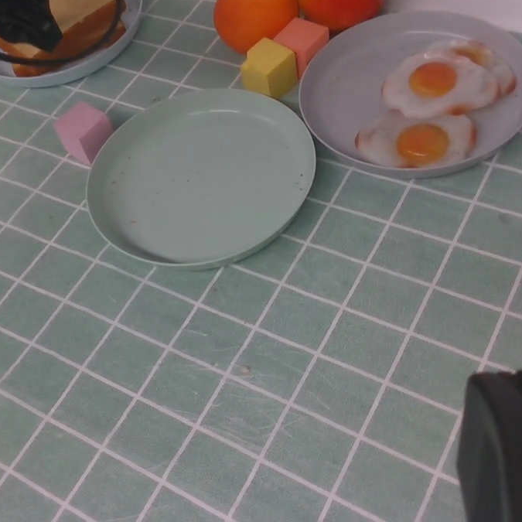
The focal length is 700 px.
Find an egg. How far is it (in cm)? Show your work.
Position in the image: (401, 141)
Endpoints: (356, 139), (475, 139)
Span in the image = 475 - 356 = 119 px
Physical span ~ 9.3 cm
Distance = focal length * physical span / span in the image = 700 * 9.3 / 119 = 54.7 cm
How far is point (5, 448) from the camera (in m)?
0.482
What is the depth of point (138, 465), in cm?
45.6
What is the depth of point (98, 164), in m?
0.607
